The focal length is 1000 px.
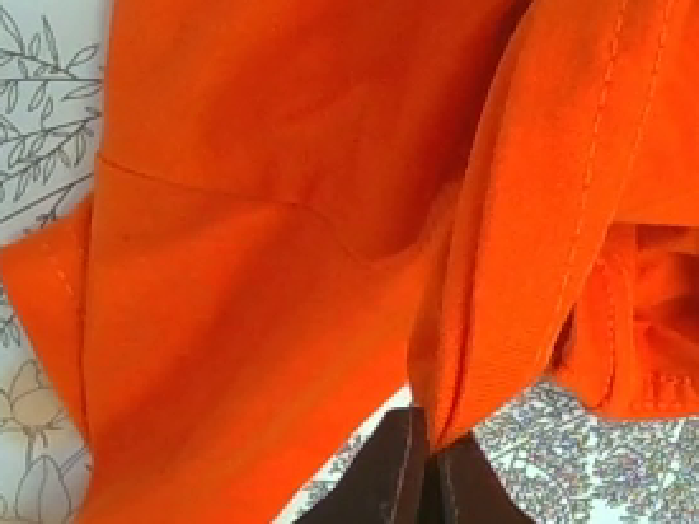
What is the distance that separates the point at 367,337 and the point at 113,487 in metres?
0.069

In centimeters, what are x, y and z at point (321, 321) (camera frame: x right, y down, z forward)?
(-0.6, 1.3, 21.9)

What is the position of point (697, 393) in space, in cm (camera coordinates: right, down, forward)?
(8.9, 3.3, 24.6)

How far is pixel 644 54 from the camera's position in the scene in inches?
5.55

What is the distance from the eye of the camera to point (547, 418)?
10.59 inches

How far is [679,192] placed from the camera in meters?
0.194

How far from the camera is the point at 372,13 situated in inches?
8.30

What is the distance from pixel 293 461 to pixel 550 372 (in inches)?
2.56

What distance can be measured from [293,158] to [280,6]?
32mm

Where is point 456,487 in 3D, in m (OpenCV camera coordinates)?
(0.012, 0.024, 0.107)

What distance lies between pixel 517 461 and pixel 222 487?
0.087 meters

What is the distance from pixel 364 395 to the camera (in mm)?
233

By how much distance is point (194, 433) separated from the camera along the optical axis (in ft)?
0.746

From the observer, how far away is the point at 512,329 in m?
0.135

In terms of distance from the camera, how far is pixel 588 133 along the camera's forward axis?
0.454ft

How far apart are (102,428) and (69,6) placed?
0.093m

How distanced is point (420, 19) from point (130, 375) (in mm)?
101

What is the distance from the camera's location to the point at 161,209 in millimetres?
218
